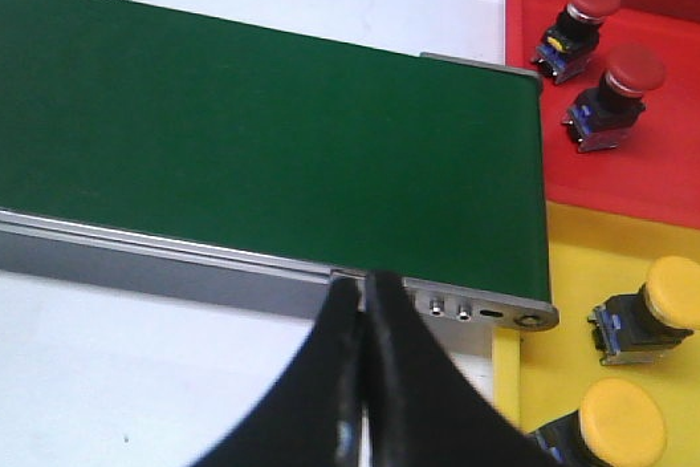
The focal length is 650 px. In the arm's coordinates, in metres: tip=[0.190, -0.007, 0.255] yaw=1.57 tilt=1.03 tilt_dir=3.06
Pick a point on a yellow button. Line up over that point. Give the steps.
Yellow button: at (623, 431)
Going straight down, the gripper lands: below the picture
Error right in the picture: about 0.128 m
Error up in the picture: about 0.031 m
Picture right, in the arm's axes = (cos(yaw), sin(yaw)) = (cos(1.57), sin(1.57)) = (0.001, 1.000)
Picture up, in the arm's axes = (-sin(yaw), cos(yaw)) = (-1.000, 0.001)
Move = error right * picture right + error up * picture up = 0.128 * (0.001, 1.000) + 0.031 * (-1.000, 0.001) = (-0.031, 0.128) m
Target = tip + move = (0.190, -0.007) + (-0.031, 0.128) = (0.159, 0.121) m
Distance to move = sqrt((-0.031)^2 + 0.128^2) = 0.132 m
Lined up to begin with (within 0.02 m)? 0.132 >= 0.02, so no
